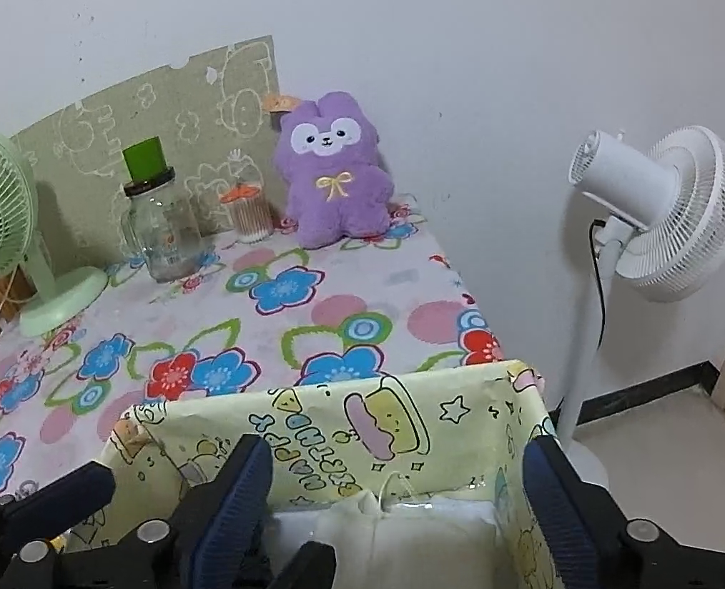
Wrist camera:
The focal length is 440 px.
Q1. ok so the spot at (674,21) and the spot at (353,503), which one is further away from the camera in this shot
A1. spot at (674,21)

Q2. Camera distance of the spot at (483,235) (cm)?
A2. 74.5

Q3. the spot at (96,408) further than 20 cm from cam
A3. yes

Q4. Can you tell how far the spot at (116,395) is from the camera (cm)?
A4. 37.1

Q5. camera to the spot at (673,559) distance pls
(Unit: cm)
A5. 5.3

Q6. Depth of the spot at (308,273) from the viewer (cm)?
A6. 50.2

